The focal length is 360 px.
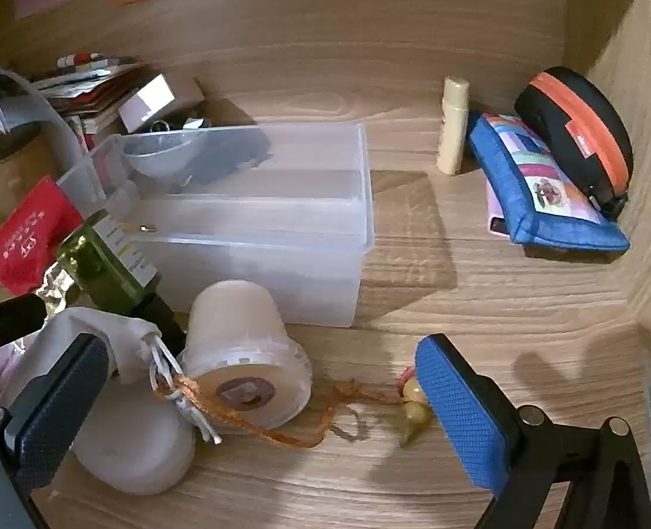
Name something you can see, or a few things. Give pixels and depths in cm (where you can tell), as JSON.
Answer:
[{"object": "woven orange cord", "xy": [284, 437]}, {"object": "counter", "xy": [385, 522], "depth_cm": 14.6}, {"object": "small clear bowl", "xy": [155, 160]}, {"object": "white cloth drawstring bag", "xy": [102, 334]}, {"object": "white tub", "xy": [247, 363], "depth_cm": 14.5}, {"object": "container", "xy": [268, 222], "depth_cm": 32.1}]

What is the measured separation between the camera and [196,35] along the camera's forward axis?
329 millimetres

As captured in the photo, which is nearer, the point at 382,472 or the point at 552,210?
the point at 382,472

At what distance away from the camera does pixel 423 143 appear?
0.400 m

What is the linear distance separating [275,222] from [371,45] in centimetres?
21.3

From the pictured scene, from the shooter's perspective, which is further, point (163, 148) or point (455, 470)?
point (163, 148)

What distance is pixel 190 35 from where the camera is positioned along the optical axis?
329 mm

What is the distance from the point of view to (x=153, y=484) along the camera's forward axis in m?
0.141

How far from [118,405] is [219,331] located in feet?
0.210

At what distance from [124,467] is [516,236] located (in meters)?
0.282

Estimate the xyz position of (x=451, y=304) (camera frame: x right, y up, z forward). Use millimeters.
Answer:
(91, -29, 248)

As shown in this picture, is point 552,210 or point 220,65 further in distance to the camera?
point 220,65

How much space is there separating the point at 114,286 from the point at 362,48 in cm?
33.0

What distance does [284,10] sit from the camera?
0.310 meters

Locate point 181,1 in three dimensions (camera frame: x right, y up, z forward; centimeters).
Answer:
(-14.6, 28.8, 29.9)

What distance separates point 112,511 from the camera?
138mm

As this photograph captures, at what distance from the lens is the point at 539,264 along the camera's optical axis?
27.0cm

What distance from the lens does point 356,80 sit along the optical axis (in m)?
0.360
